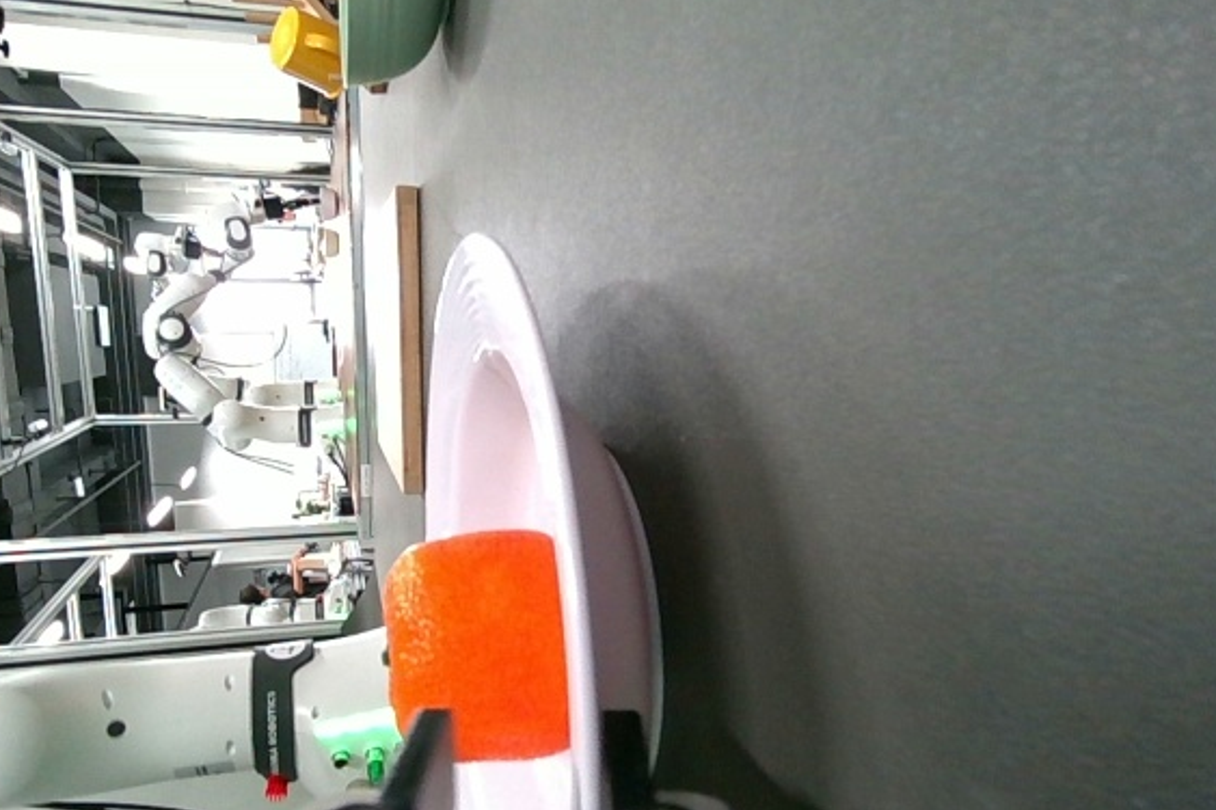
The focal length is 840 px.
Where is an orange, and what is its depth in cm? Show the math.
Pixel: (480, 646)
Edges: (468, 535), (483, 761)
Size in pixels = √((483 - 468)² + (761 - 535)²) = 226 px
Real size ≈ 5.4 cm
Depth = focal length × real size / size in pixels = 840 × 5.4 / 226 = 20.1 cm
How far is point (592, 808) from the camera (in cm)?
13.2
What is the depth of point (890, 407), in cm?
11.4
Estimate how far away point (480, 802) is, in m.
0.27
